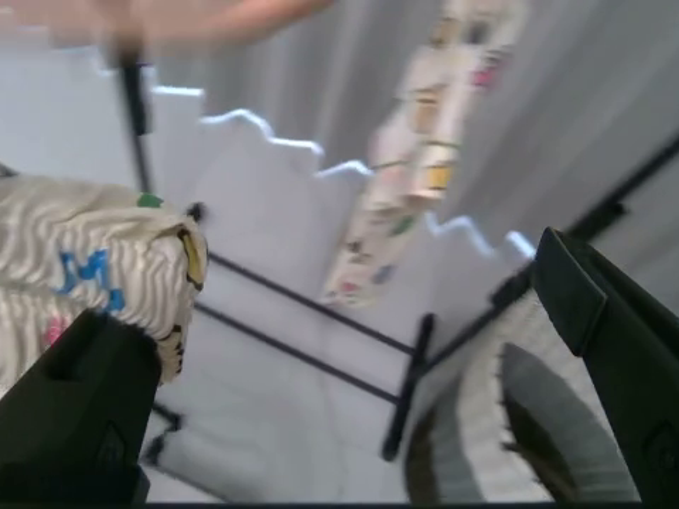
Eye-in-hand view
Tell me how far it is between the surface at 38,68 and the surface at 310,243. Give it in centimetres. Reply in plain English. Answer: Going straight from the surface at 38,68 to the surface at 310,243 covers 96.9 centimetres.
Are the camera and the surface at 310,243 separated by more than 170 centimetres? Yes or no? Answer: No
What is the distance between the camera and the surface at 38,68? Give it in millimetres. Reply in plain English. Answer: From the viewpoint of this photo, the surface at 38,68 is 1322 millimetres away.
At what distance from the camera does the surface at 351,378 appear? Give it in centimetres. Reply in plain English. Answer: From the viewpoint of this photo, the surface at 351,378 is 110.4 centimetres away.
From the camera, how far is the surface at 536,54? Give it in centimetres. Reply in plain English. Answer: The estimated depth of the surface at 536,54 from the camera is 99.8 centimetres.
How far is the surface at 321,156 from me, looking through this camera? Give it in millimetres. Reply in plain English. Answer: The range from the camera to the surface at 321,156 is 1421 millimetres.
